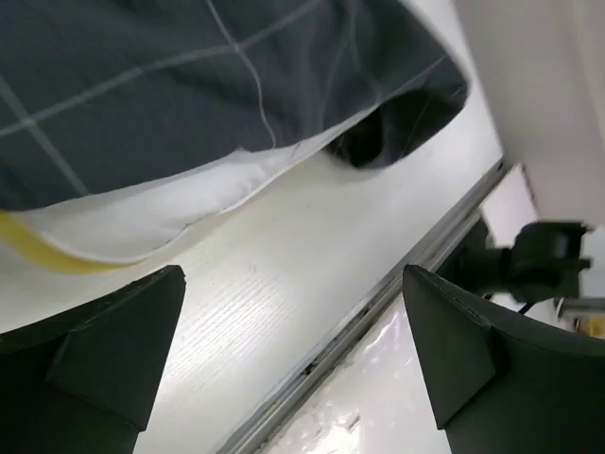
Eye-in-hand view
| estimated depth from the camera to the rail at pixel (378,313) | 16.0 inches |
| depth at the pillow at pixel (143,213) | 6.8 inches |
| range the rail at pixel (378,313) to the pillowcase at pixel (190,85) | 12.4 inches |
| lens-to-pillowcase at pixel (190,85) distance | 6.7 inches |
